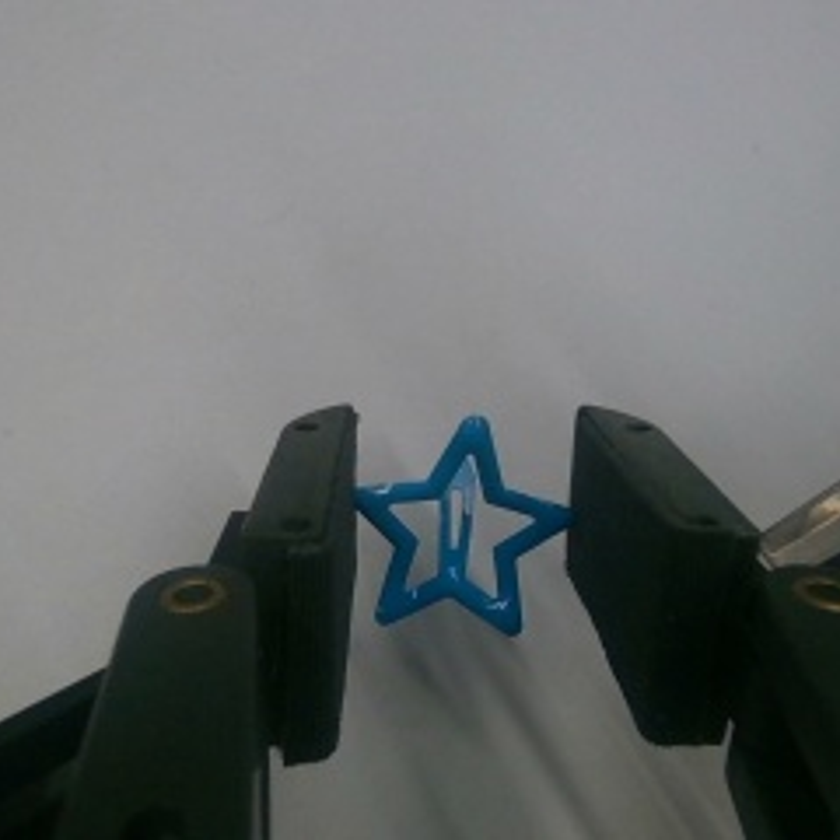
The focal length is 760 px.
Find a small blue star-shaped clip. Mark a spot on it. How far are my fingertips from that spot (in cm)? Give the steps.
Where the fingertips would meet: at (443, 478), depth ≈ 11.2 cm
Small blue star-shaped clip: at (463, 470), depth ≈ 10.4 cm
Ahead = object depth - fingertip depth = 10.4 - 11.2 = -0.8 cm
Right of the fingertips ≈ 0.2 cm
Down from the fingertips ≈ -0.2 cm
Distance = sqrt(ahead^2 + right^2 + down^2) = sqrt((-0.8)^2 + 0.2^2 + (-0.2)^2) = 0.8 cm
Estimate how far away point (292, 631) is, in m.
0.071
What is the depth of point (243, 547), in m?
0.073
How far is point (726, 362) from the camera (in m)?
0.150
